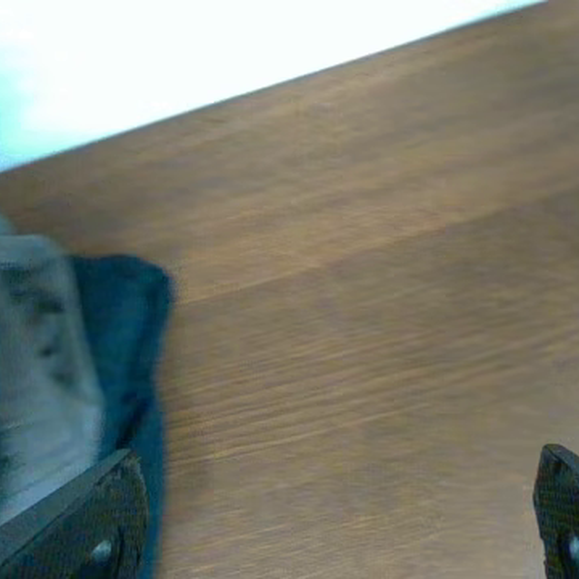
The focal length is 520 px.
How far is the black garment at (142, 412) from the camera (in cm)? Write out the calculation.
Actual size ≈ 16.4 cm
Endpoints: (119, 256), (160, 524)
Size in pixels = √((160 − 119)² + (524 − 256)²) = 271 px
Distance from the camera = focal length × actual size ÷ size in pixels = 520 × 16.4 ÷ 271 = 31.5 cm
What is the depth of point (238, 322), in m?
0.341
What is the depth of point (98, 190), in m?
0.380
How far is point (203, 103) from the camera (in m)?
0.390
